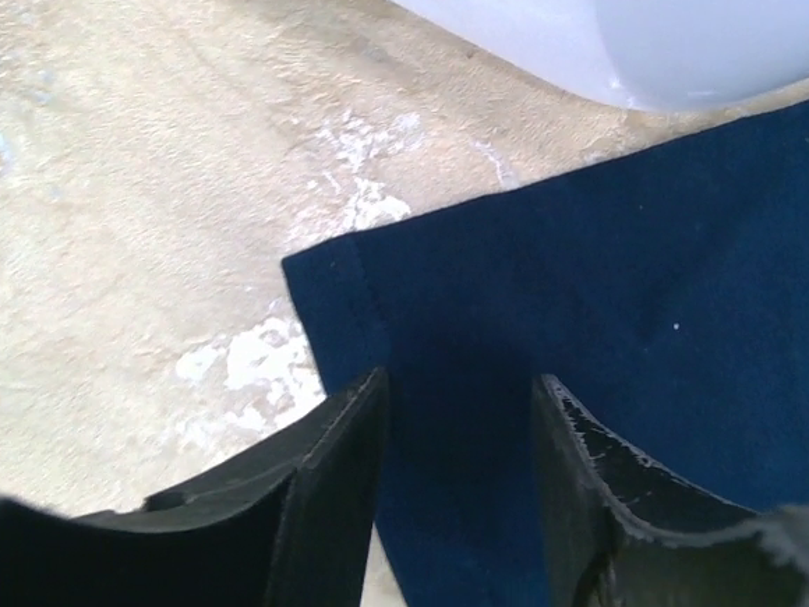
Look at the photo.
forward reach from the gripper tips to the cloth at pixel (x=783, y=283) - 2.4 cm
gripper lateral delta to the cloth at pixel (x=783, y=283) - 8.4 cm to the right
